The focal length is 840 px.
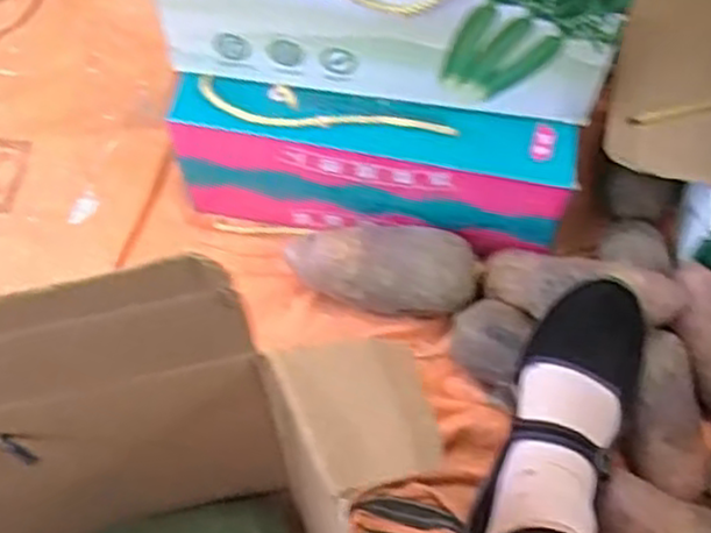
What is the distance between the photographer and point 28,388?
1.048 ft

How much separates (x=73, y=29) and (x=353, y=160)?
420mm

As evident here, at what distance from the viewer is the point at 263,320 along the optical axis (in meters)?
0.751

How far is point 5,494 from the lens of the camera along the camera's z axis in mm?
430

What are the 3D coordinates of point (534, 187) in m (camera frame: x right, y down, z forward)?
(0.145, -0.064, 0.674)

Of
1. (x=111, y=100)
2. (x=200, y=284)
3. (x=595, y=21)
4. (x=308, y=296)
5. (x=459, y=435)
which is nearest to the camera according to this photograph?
(x=200, y=284)

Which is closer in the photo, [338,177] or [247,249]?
[338,177]

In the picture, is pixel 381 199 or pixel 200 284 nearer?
pixel 200 284

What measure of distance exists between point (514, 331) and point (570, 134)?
0.554ft

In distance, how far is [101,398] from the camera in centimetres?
34.6

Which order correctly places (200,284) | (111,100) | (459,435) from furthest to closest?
1. (111,100)
2. (459,435)
3. (200,284)

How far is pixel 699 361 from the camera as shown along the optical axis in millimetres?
671

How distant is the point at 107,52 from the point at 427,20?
43.8 centimetres

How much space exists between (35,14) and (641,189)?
675mm

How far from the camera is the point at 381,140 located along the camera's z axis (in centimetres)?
68.1

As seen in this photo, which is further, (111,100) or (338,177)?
(111,100)

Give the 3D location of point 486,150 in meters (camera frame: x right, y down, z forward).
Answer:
(0.107, -0.094, 0.679)

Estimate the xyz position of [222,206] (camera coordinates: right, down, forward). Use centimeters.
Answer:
(-12.2, -5.5, 77.5)

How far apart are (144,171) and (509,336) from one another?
0.398 m

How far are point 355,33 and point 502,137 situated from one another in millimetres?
147

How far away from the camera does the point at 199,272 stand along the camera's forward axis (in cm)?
26.7

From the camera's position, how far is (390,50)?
0.653 m

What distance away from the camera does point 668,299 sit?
0.648 metres
